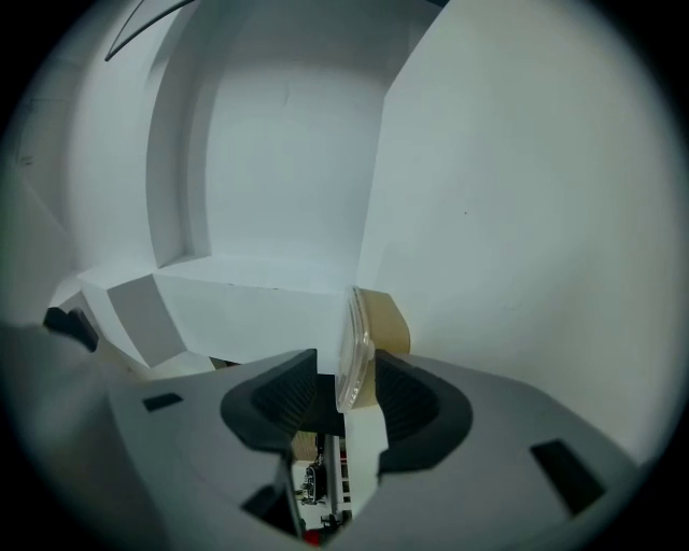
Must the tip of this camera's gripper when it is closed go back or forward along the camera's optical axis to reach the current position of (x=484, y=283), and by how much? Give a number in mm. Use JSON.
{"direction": "back", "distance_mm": 32}

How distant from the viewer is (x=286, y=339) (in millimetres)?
507

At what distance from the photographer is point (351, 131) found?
41.3 cm

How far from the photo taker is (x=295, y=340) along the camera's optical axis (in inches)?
20.11

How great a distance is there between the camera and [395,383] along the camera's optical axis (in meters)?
0.083

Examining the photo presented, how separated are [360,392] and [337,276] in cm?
41.9

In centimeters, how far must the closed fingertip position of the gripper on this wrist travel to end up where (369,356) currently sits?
3.3

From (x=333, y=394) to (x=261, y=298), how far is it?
56.5cm

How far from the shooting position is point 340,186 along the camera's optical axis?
48.5 centimetres

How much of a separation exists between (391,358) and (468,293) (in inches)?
2.52

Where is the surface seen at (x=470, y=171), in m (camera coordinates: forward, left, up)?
(0.082, -0.085, 0.068)

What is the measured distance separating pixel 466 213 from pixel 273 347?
0.622 m

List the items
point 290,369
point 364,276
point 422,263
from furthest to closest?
point 364,276, point 422,263, point 290,369

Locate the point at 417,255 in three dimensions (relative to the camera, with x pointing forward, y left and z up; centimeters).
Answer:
(15.0, -7.1, 1.7)

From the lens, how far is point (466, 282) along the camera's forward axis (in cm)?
8.8

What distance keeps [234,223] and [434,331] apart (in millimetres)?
651

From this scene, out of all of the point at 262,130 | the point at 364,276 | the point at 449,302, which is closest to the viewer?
the point at 449,302

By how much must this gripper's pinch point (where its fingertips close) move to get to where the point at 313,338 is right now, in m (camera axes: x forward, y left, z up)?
(0.404, 0.093, -0.164)

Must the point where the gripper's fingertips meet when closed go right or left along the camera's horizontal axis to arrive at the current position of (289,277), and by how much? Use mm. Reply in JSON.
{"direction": "left", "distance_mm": 163}

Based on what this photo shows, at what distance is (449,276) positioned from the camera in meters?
0.105

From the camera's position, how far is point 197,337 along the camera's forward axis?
49.6 centimetres

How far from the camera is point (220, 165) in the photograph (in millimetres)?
418

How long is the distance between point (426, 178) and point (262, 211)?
52.6 centimetres

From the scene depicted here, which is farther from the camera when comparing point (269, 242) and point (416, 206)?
point (269, 242)

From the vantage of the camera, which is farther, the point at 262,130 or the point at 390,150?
the point at 262,130

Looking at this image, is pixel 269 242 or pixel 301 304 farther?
pixel 269 242

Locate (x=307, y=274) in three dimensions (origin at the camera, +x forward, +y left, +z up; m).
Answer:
(0.516, 0.118, -0.006)
